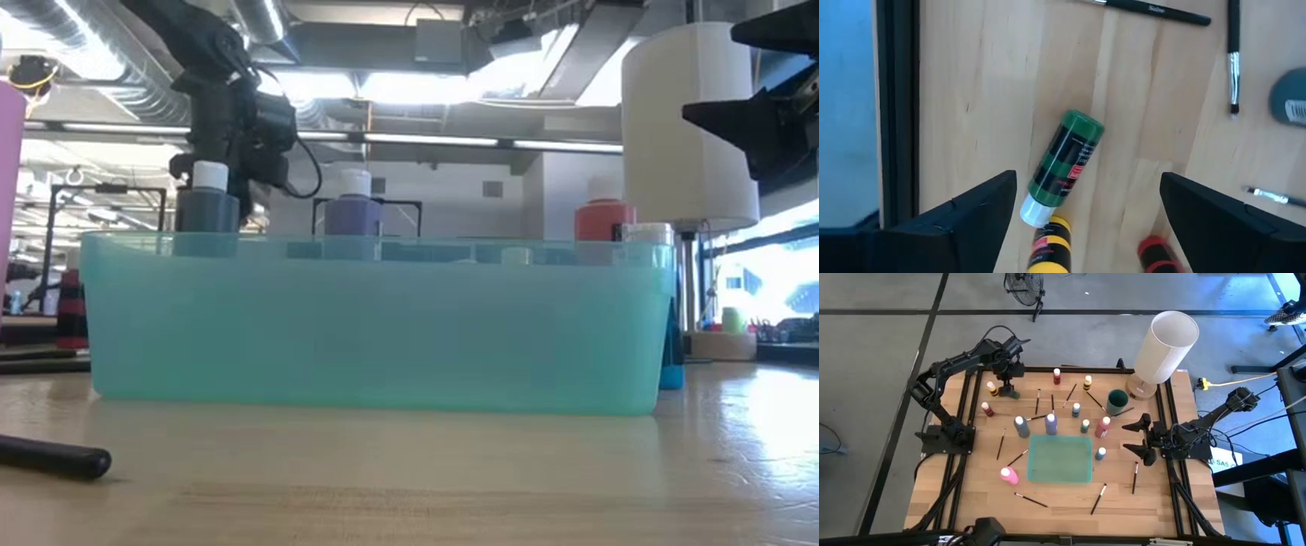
- How far into the scene is the red bottle at x=1153, y=254, counting from the camera (millimetres)? Roughly is fine. Just the number.
= 219
- How much distance separates the camera from the green bottle at x=1064, y=164 (millimetres)? Roughly is fine. Just the number.
= 187
- So how far away from us is the spot at x=975, y=19 in this picture (millimetres)? Roughly is fine. Just the number.
= 195
- Estimate how far from the lens the yellow bottle at x=1050, y=249 is. Report lengths in millimetres. Roughly is fine. Just the number.
= 185
- Distance from camera to the spot at x=1121, y=65: does it exceed 360 millimeters? (Y/N)
= N
- Who's farther from the camera here, the spot at x=931, y=214 or the spot at x=1281, y=128?
= spot at x=1281, y=128
- what is distance of the spot at x=1150, y=258 to the camera
Report lengths in millimetres. Roughly is fine. Just the number.
= 218
